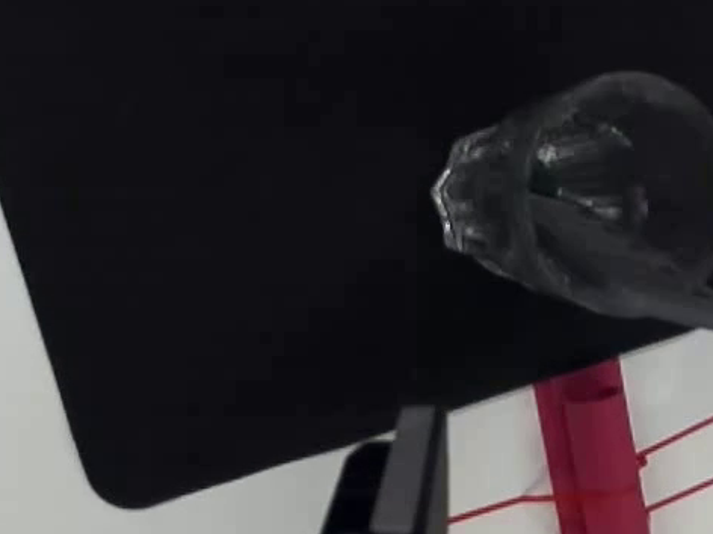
please estimate depth for the point at (671, 205)
Report lengths in centimetres.

Roughly 34.5 centimetres.

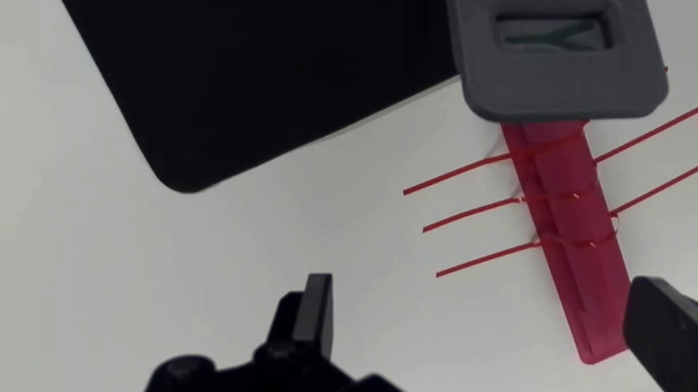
please estimate depth for the slim dark-grey plastic stick at (558, 57)
Report lengths in centimetres.

Roughly 13.1 centimetres.

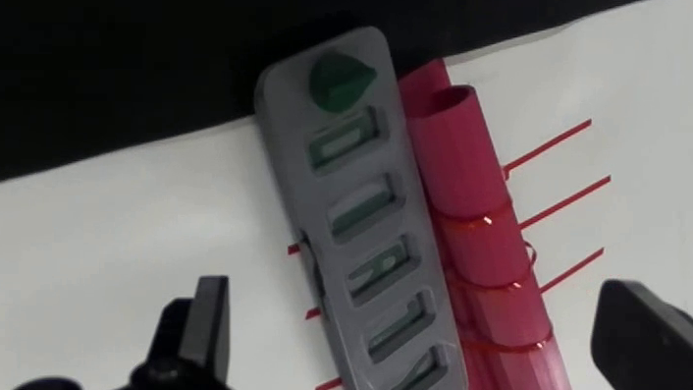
please estimate depth for the grey slotted strip at (381, 238)
Report lengths in centimetres.

Roughly 23.0 centimetres.

